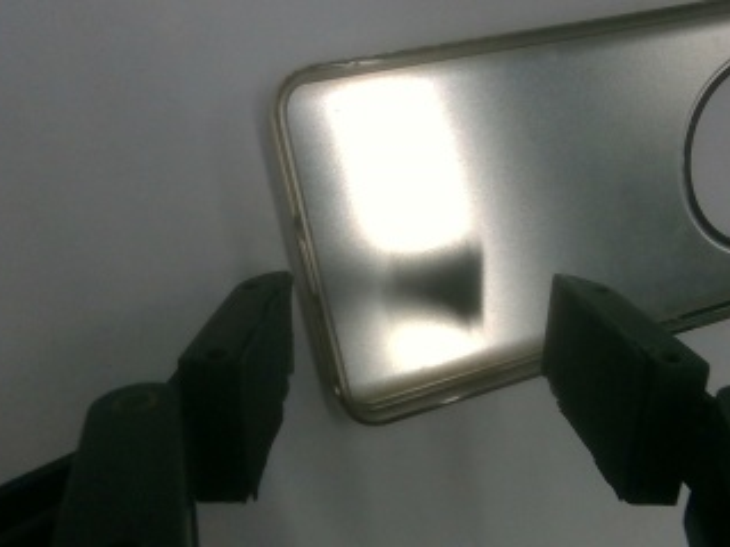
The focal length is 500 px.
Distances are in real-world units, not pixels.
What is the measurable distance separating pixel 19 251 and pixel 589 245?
13.4 cm

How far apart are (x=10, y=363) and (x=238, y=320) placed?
6.6cm

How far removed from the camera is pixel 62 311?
0.107 m

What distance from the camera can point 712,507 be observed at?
0.063 m

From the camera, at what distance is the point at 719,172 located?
135mm

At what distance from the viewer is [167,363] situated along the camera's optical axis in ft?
0.374

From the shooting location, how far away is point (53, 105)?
100mm

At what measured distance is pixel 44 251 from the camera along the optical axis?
104 millimetres

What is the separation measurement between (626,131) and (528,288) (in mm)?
48

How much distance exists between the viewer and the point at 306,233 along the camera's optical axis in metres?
0.115

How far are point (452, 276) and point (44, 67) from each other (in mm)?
98

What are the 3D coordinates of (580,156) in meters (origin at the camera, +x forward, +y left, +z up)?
(0.126, -0.055, 0.030)

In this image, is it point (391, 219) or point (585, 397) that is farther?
point (391, 219)

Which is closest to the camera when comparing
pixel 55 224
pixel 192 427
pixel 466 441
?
pixel 192 427

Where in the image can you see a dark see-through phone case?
(580, 192)

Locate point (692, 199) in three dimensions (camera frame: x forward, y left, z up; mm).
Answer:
(135, -91, 21)

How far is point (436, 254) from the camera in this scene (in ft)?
0.401

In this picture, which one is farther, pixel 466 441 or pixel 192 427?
pixel 466 441
